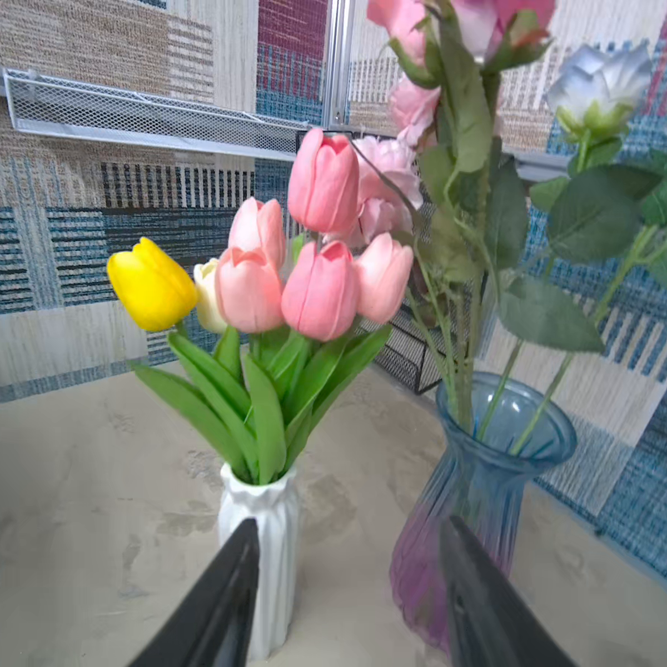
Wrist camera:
**Question:** Identify the one nearer the gripper fingertips: the stem at (x=496, y=399) or the white ribbed vase.
**Answer:** the white ribbed vase

